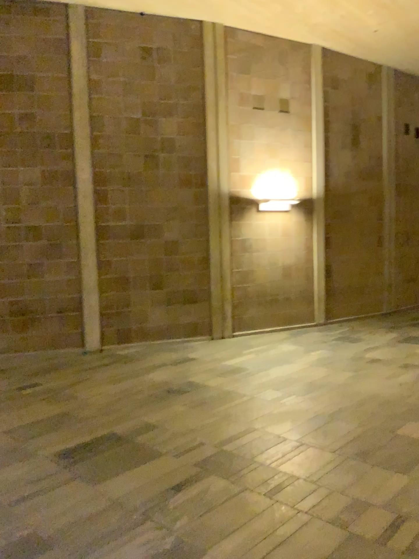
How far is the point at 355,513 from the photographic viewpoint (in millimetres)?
2482

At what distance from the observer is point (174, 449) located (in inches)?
131

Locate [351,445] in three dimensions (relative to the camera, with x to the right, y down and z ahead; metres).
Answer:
(1.01, 1.21, 3.29)

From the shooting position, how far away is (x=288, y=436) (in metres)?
3.47

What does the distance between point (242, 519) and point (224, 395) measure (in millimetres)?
1999

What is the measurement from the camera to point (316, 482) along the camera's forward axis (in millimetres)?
2801

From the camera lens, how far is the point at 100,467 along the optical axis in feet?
10.1

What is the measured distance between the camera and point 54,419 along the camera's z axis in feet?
12.9

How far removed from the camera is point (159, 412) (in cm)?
405

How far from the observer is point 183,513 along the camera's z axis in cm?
253

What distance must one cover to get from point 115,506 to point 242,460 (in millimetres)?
904

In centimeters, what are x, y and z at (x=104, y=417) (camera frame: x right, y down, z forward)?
(-89, 123, 398)

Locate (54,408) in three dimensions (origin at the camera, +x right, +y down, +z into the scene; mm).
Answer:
(-1390, 1217, 4203)

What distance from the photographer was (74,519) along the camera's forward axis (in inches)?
98.3
